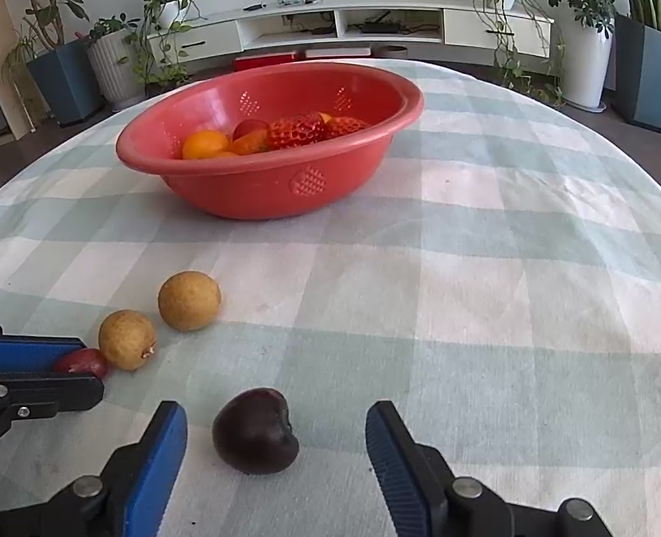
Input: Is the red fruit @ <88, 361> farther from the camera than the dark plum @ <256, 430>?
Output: yep
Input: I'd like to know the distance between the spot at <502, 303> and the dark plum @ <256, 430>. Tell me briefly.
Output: Around 12.4 centimeters, point to point.
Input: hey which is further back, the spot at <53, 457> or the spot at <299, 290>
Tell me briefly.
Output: The spot at <299, 290> is further.
